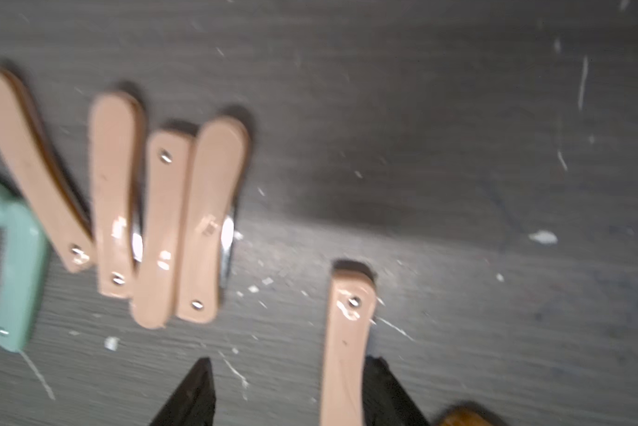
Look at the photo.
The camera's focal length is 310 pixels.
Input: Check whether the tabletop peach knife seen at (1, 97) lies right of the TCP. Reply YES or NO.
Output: NO
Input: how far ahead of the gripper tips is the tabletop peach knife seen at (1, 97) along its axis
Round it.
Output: Around 9 centimeters
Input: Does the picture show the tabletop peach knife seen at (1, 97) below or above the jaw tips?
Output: Above
